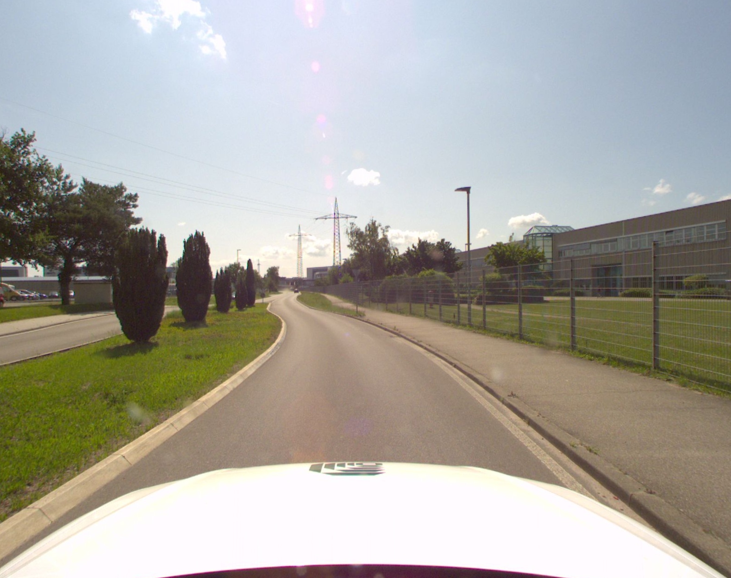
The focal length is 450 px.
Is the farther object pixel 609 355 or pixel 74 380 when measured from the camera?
pixel 609 355

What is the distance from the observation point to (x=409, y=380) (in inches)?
309

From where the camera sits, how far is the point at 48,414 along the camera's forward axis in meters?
5.12

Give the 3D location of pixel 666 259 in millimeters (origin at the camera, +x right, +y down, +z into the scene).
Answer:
(4552, -446, 7116)

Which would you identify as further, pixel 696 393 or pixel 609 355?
pixel 609 355

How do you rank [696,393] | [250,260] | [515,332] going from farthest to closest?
[250,260], [515,332], [696,393]

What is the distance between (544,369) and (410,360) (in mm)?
2947

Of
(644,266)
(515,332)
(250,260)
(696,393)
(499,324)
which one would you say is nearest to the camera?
(696,393)

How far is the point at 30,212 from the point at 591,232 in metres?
68.6

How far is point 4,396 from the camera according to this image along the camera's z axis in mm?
5893

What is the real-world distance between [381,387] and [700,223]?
5828 centimetres

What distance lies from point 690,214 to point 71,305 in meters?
62.3

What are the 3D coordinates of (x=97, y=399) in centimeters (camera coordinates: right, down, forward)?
(-369, 151, 595)

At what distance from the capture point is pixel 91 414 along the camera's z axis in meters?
5.17

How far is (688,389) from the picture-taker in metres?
6.37

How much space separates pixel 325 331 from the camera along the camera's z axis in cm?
1773

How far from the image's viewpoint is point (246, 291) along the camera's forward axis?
109 feet

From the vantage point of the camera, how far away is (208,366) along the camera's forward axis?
864 cm

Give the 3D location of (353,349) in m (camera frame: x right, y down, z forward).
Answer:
(-0.36, 1.63, 12.15)

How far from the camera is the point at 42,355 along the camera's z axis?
1001 centimetres

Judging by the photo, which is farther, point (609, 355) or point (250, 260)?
point (250, 260)

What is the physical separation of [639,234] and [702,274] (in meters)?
61.9

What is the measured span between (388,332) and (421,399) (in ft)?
35.9
